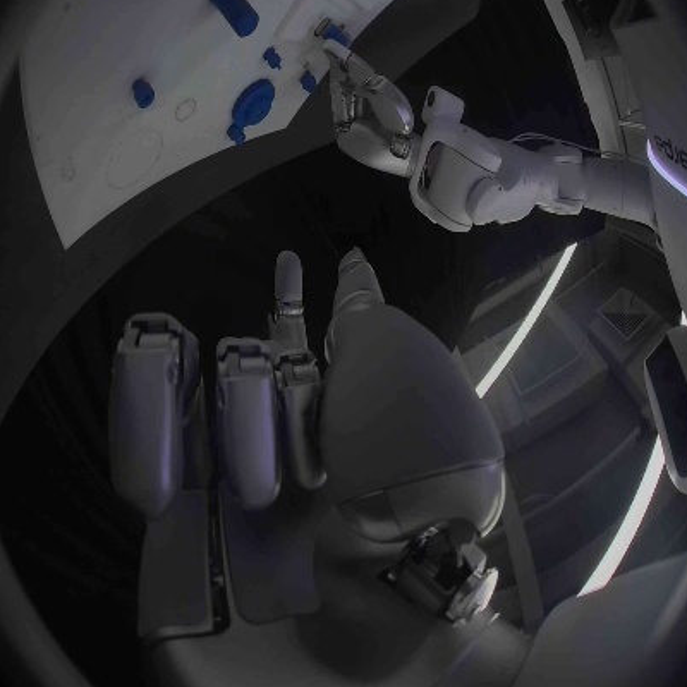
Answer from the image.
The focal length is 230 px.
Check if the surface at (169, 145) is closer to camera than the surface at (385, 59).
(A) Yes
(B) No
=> (A) Yes
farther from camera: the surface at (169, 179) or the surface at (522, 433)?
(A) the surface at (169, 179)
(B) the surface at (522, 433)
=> (B) the surface at (522, 433)
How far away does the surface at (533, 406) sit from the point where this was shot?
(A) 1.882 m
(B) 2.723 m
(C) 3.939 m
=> (A) 1.882 m
